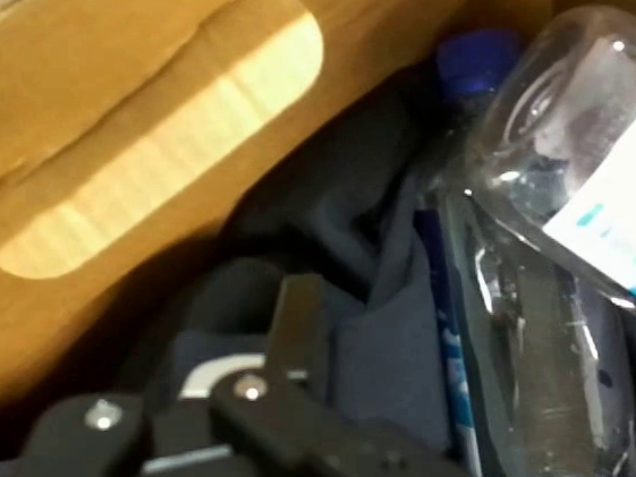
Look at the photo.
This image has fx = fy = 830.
- Which has the larger distance to the camera, the spot at pixel [235, 403] or the blue-capped bottle near [543, 365]?
= blue-capped bottle near [543, 365]
- Has the spot at pixel [508, 136] got more than 40 centimeters of space between it and the camera? Write 1 for yes and 0 for no.
= 0
- Which is further off, the spot at pixel [186, 321] or the spot at pixel [10, 56]?
= spot at pixel [186, 321]
- So is the spot at pixel [458, 255] further from the camera than 60 centimeters, would you say? Write 1 for yes and 0 for no.
= 0
- Say the depth of the spot at pixel [540, 194]. Use cm. Just the number.
= 20.5
- What distance separates the spot at pixel [476, 27] from the camera (cm)? Just the number.
= 30.7
- What's the straight distance from the blue-capped bottle near [543, 365] over to the spot at pixel [508, 136] (cm)? Just the number.
= 8.3
